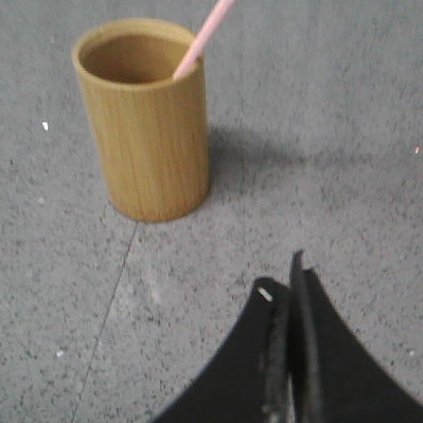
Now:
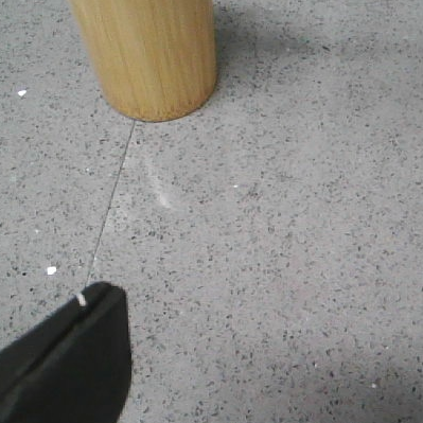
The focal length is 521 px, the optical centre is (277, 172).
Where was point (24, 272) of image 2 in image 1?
[36, 356]
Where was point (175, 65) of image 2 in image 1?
[175, 173]
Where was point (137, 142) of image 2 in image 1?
[139, 240]
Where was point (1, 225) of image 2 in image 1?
[16, 314]
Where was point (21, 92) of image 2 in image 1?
[40, 201]
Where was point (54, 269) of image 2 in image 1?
[62, 352]
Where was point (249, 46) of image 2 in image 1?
[237, 159]
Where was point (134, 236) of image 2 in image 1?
[134, 322]
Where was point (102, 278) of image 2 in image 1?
[105, 361]
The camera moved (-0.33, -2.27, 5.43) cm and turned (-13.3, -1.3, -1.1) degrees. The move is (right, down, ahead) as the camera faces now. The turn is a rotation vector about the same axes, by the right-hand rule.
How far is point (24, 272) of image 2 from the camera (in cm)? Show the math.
Same point in image 1: (36, 356)
Lens distortion: small
Corrected for the turn = (36, 356) rotated by (13.3, 1.3, 1.1) degrees = (60, 223)
Disparity in y = 223 - 272 = -49 px
Pixels from centre = 223 - 172 = 51 px
Depth = (focal length * move down - pixels from centre * move ahead) / disparity = (521 * (-2.27) - 51 * 5.43) / (-49) = (-1182.67 - 276.93) / (-49) = -1459.6 / (-49) = 29.8 cm
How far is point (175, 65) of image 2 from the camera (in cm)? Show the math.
Same point in image 1: (175, 173)
Lens distortion: small
Corrected for the turn = (175, 173) rotated by (13.3, 1.3, 1.1) degrees = (186, 48)
Disparity in y = 48 - 65 = -17 px
Pixels from centre = 48 - 172 = -124 px
Depth = (focal length * move down - pixels from centre * move ahead) / disparity = (521 * (-2.27) - (-124) * 5.43) / (-17) = (-1182.67 - (-673.32)) / (-17) = -509.35 / (-17) = 30.0 cm
